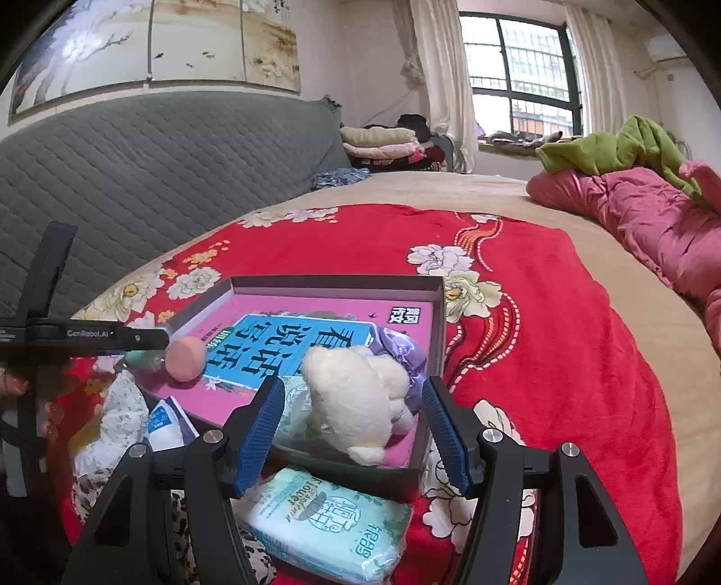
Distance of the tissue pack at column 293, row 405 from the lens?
0.164 m
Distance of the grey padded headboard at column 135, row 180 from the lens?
0.535 m
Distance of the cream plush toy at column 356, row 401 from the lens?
0.115 m
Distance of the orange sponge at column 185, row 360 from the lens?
0.215 m
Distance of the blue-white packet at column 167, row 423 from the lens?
0.142 m
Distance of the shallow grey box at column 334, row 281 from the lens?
0.338 m
